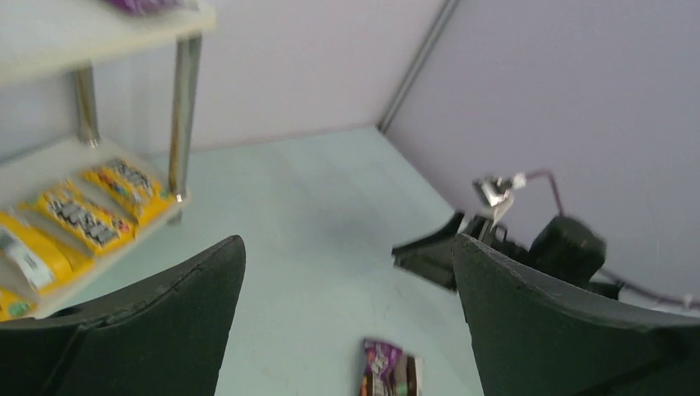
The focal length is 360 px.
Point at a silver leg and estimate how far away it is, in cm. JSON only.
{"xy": [188, 44], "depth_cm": 37.5}
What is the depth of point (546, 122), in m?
0.751
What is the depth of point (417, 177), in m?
0.948
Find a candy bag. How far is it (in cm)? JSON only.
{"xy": [132, 187], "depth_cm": 48.5}
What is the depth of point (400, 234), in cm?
77.3
